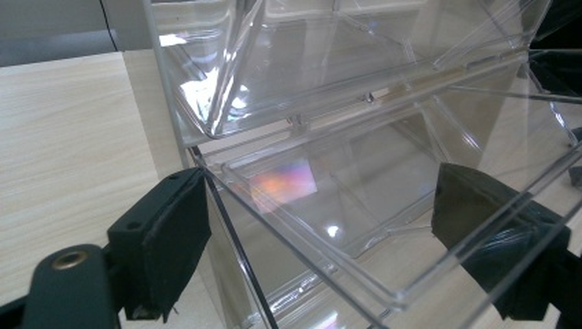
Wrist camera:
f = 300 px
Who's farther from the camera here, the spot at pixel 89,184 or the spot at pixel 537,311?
Comparing the spot at pixel 89,184 with the spot at pixel 537,311, the object at greater depth is the spot at pixel 89,184.
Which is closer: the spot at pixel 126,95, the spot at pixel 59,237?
Out of the spot at pixel 126,95 and the spot at pixel 59,237, closest to the camera is the spot at pixel 59,237.
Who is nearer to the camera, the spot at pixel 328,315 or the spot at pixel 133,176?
Of the spot at pixel 133,176 and the spot at pixel 328,315, the one nearer the lens is the spot at pixel 328,315.
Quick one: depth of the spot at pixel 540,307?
The spot at pixel 540,307 lies at roughly 68 millimetres from the camera.
